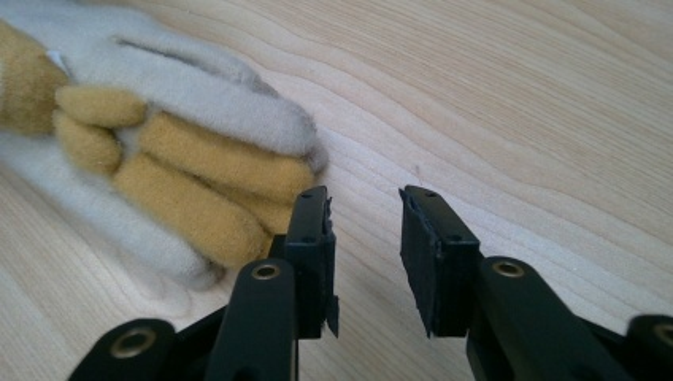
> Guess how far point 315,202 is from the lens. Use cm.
9.0 centimetres
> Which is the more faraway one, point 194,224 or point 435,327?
Point 194,224
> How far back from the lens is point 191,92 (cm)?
12.7 centimetres
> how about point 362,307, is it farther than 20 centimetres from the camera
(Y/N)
N
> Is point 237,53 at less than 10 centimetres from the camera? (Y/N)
N
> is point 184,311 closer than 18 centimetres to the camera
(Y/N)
Y
